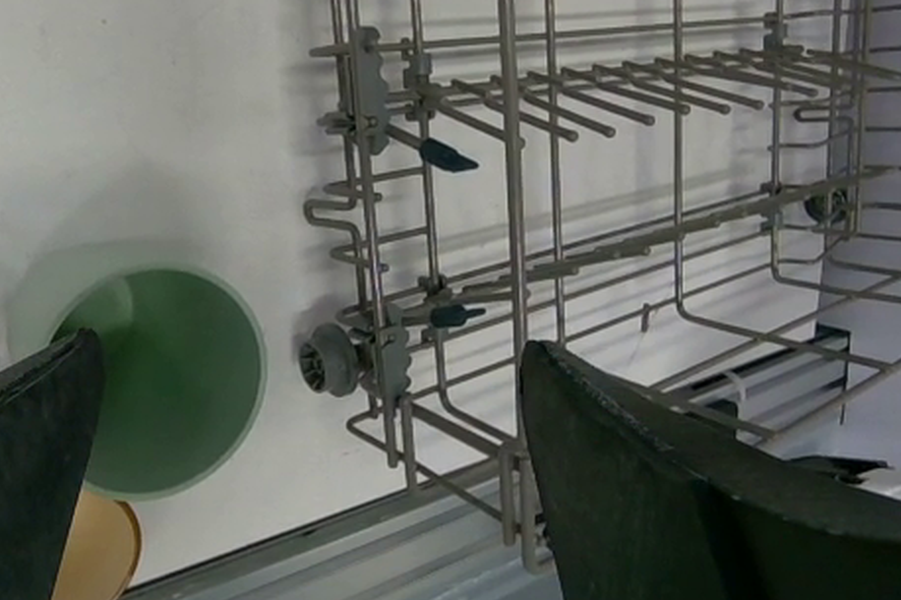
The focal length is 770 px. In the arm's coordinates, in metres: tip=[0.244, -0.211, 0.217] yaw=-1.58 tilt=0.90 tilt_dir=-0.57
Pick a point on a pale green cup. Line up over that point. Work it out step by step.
Pale green cup: at (181, 343)
Where the gripper would land: (51, 235)
Error right in the image ~ 0.035 m
Error up in the image ~ -0.040 m
Image right, in the arm's axes = (cos(yaw), sin(yaw)) = (cos(-1.58), sin(-1.58)) = (-0.009, -1.000)
Image up, in the arm's axes = (-sin(yaw), cos(yaw)) = (1.000, -0.009)
Move = error right * image right + error up * image up = 0.035 * (-0.009, -1.000) + (-0.040) * (1.000, -0.009) = (-0.040, -0.035) m
New position = tip + move = (0.244, -0.211) + (-0.040, -0.035) = (0.204, -0.246) m
Length of the move = sqrt((-0.040)**2 + (-0.035)**2) = 0.053 m
Lined up before the move (within 0.02 m)? 0.053 >= 0.02, so no
